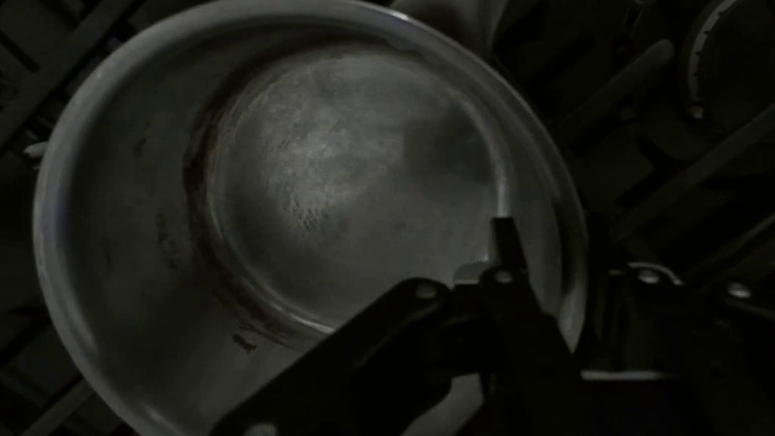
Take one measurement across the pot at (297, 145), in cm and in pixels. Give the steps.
Actual size ≈ 15.3 cm
Edge pixels: (38, 267), (541, 125)
Apparent size = sqrt((541 - 38)^2 + (267 - 125)^2) = 523 px
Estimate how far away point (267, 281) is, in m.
0.223
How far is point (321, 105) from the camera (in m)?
0.202
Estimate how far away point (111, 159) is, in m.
0.172
